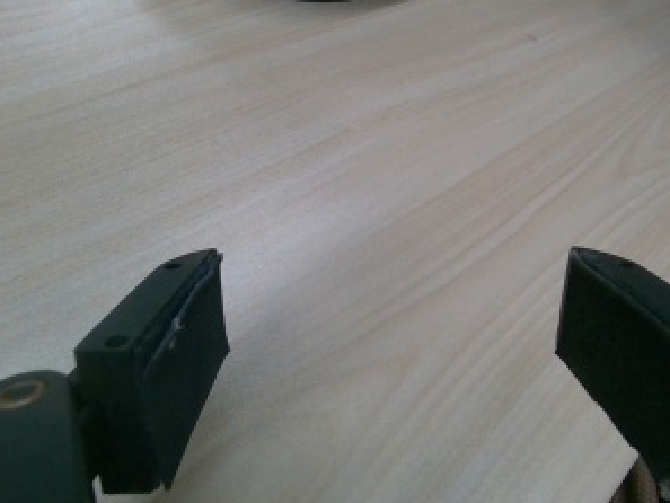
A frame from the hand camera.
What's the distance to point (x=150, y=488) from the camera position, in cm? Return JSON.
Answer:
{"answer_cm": 7.2}
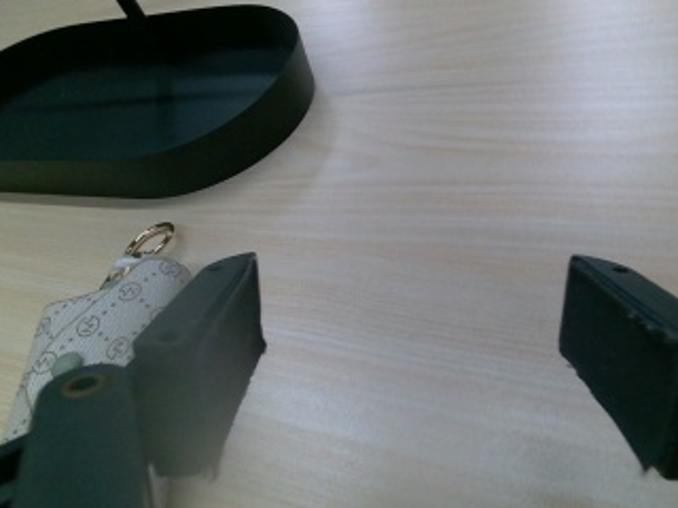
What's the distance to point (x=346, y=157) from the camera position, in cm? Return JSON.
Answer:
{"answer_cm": 23.9}
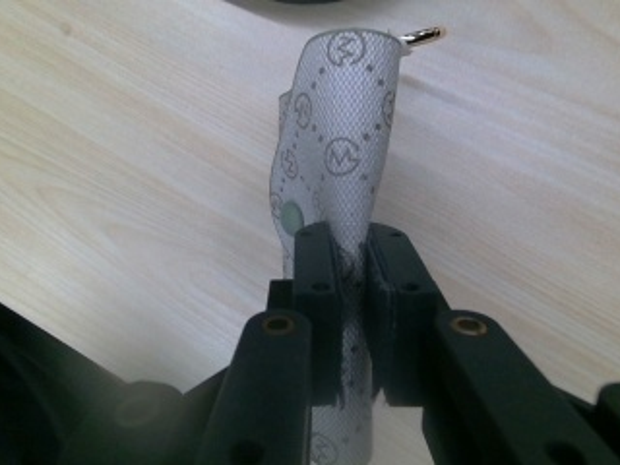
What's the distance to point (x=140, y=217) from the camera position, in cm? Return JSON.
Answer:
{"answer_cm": 21.2}
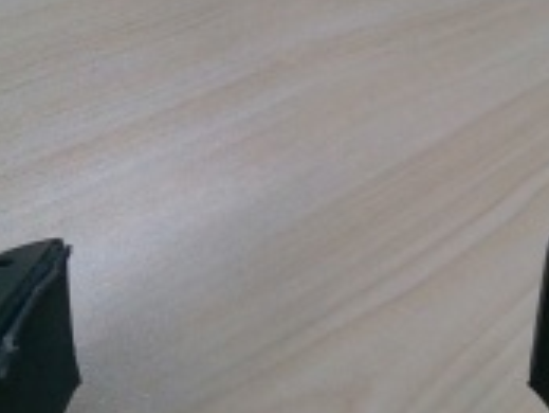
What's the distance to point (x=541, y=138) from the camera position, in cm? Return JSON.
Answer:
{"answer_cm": 20.6}
